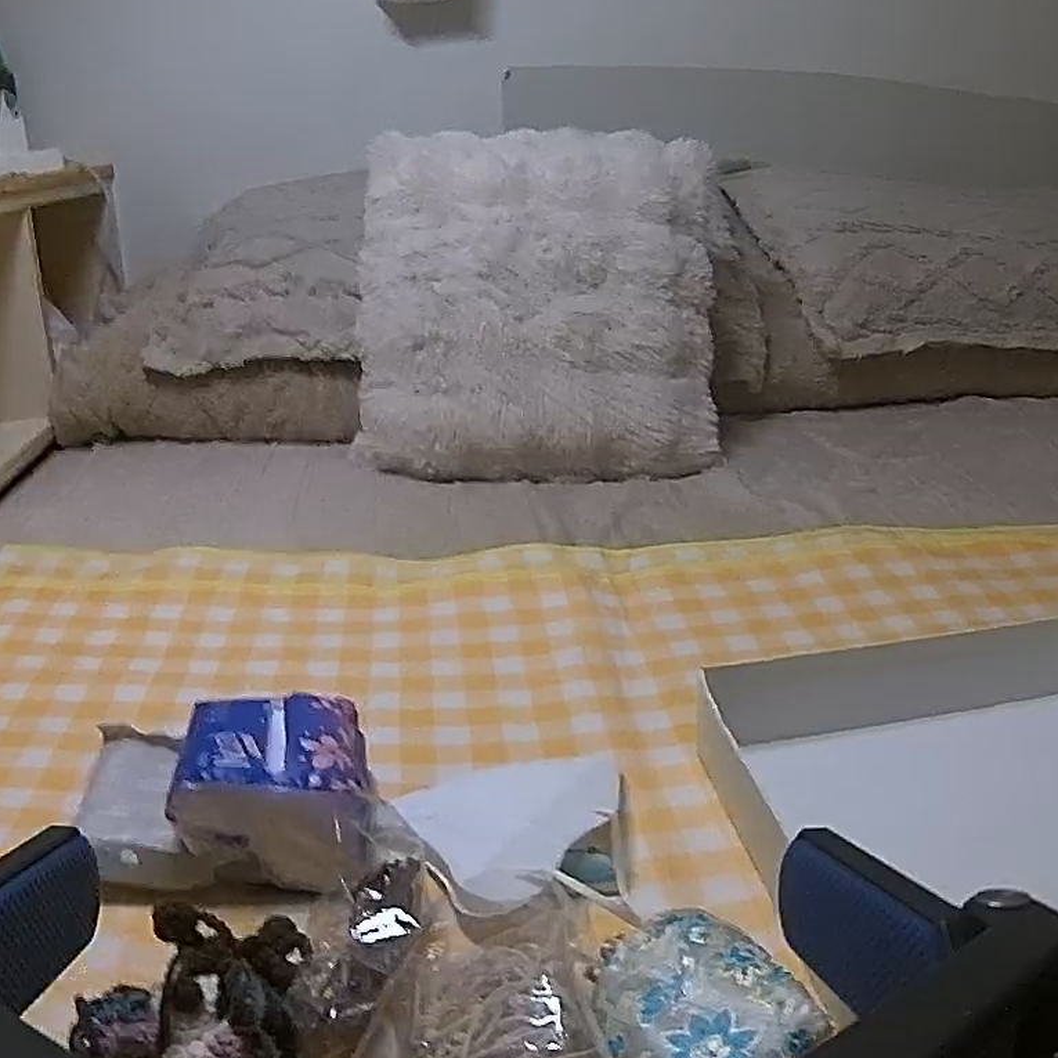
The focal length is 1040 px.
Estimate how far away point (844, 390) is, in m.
1.111
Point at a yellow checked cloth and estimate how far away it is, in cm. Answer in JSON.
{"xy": [302, 636], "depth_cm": 69.2}
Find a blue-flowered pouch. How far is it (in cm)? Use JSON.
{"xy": [699, 989], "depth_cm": 32.9}
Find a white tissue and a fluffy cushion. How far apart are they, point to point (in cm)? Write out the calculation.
White tissue: pixel (519, 809), depth ≈ 48.3 cm
Fluffy cushion: pixel (538, 318), depth ≈ 94.2 cm
Gap across the image ≈ 36.6 cm
Depth gap = 94.2 - 48.3 = 45.9 cm
Distance = √(gap across the image² + depth gap²) = √(36.6² + 45.9²) = 58.7 cm
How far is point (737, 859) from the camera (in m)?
0.459
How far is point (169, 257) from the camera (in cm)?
138.8
